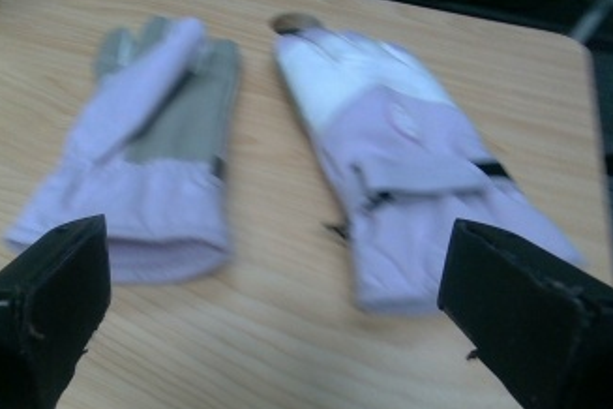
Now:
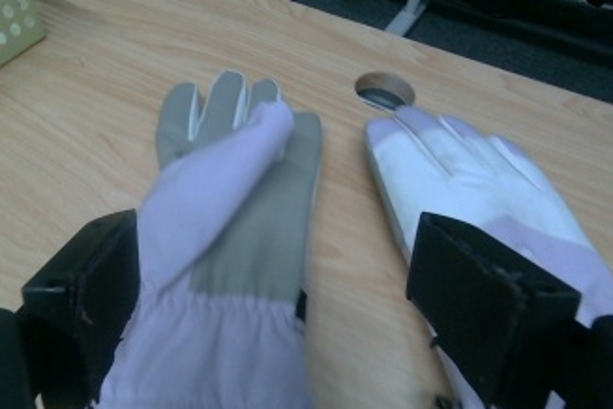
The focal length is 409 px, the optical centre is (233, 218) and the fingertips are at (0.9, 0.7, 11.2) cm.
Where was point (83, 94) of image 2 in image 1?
[30, 49]
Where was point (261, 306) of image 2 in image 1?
[181, 165]
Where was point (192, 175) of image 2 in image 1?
[121, 82]
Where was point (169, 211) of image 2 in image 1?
[103, 109]
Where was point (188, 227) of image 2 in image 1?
[118, 117]
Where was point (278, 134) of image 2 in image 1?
[191, 40]
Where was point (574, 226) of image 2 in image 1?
[442, 92]
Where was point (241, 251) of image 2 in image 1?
[165, 133]
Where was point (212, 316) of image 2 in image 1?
[140, 174]
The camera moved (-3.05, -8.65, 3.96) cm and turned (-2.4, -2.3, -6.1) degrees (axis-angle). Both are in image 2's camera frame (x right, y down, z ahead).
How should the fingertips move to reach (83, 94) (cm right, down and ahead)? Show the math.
Same point in image 1: (30, 49)
Lens distortion: small
Without the rotation = (30, 49) rotated by (2.4, 2.3, 6.1) degrees = (66, 12)
Disparity in y = 12 - 94 = -82 px
Pixels from centre = 12 - 218 = -206 px
Depth = (focal length · move down - pixels from centre · move ahead) / disparity = (409 · (-8.65) - (-206) · 3.96) / (-82) = (-3537.85 - (-815.76)) / (-82) = -2722.09 / (-82) = 33.2 cm
Right of the camera ≈ -12.3 cm
Down from the camera ≈ -10.2 cm
From the fingertips = (right, down, depth) - fingertips = (-12.3, -10.2, 33.2) - (0.9, 0.7, 11.2) = (-13.2, -10.9, 22.0) cm
Is that point where the fingertips would close? no
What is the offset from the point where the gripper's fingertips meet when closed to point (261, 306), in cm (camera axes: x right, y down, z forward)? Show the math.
Same point in image 1: (181, 165)
Lens distortion: small
Without the rotation = (181, 165) rotated by (2.4, 2.3, 6.1) degrees = (204, 143)
Disparity in y = 143 - 306 = -163 px
Pixels from centre = 143 - 218 = -75 px
Depth = (focal length · move down - pixels from centre · move ahead) / disparity = (409 · (-8.65) - (-75) · 3.96) / (-163) = (-3537.85 - (-297)) / (-163) = -3240.85 / (-163) = 19.9 cm
Right of the camera = (x - centre x) · depth / focal length = (261 - 233) · 19.9 / 409 = 1.4 cm
Down from the camera = (y - centre y) · depth / focal length = (306 - 218) · 19.9 / 409 = 4.3 cm
From the fingertips = (right, down, depth) - fingertips = (1.4, 4.3, 19.9) - (0.9, 0.7, 11.2) = (0.5, 3.6, 8.7) cm
Is that point where the fingertips would close? no
